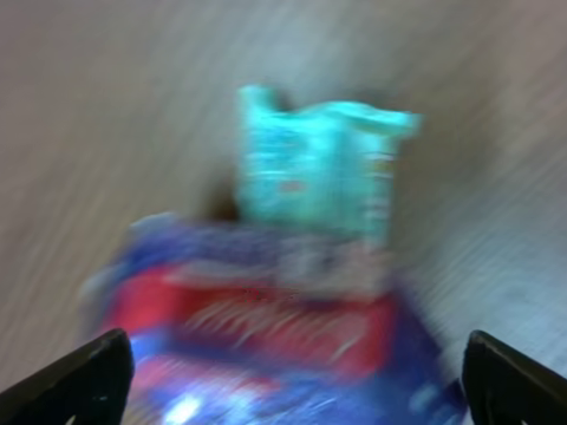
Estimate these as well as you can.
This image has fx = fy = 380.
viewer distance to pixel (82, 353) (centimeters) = 8
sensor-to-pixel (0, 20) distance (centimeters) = 21
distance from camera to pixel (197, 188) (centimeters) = 22
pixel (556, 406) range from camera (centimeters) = 6
